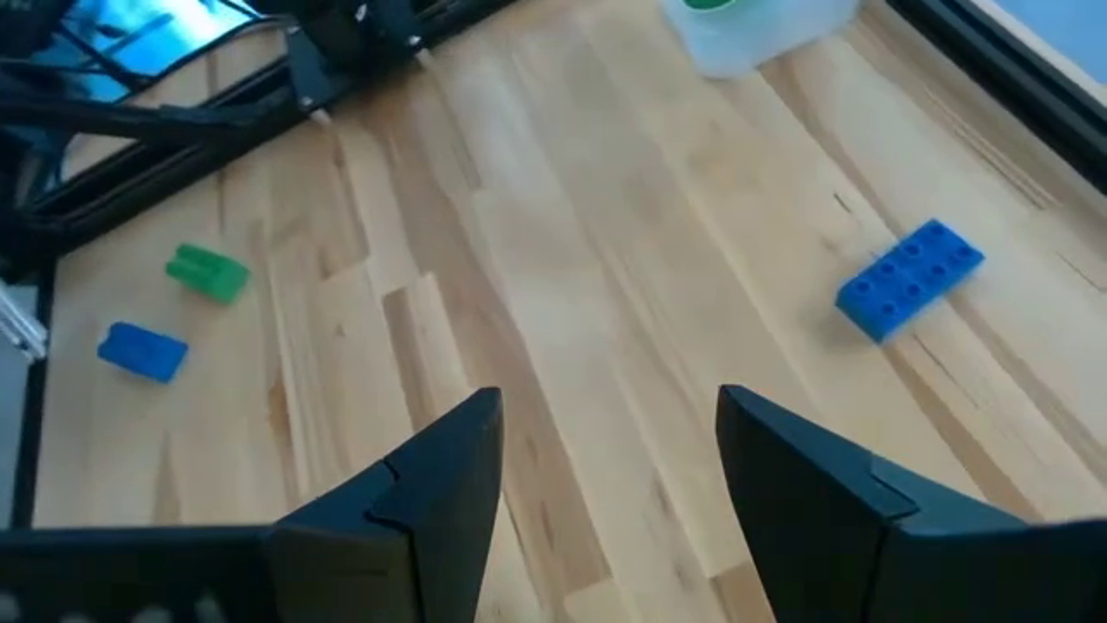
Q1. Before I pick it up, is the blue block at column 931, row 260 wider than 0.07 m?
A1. No.

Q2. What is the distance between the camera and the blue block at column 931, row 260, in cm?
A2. 28.9 cm.

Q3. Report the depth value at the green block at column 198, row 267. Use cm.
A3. 45.0 cm.

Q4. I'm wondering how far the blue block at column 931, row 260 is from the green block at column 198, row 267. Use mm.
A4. 513 mm.

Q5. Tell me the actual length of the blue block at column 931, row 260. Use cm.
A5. 6.7 cm.

